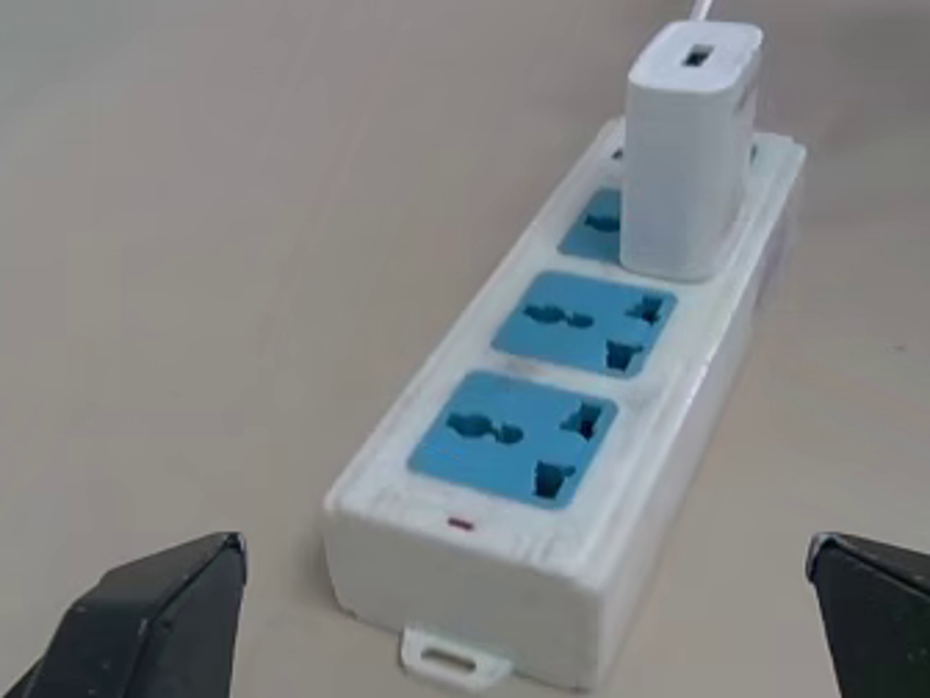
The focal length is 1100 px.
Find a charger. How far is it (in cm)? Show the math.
Location: (693, 78)
Opposite edges: (672, 279), (700, 20)
Size in the image = √((700 − 672)² + (279 − 20)²) = 261 px
Physical size ≈ 5.6 cm
Depth = focal length × physical size / size in the image = 1100 × 5.6 / 261 = 23.6 cm
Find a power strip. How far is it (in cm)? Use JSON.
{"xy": [496, 522], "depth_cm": 19.6}
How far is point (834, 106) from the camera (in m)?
0.373
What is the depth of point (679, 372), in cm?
22.3
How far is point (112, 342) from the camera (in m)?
0.301
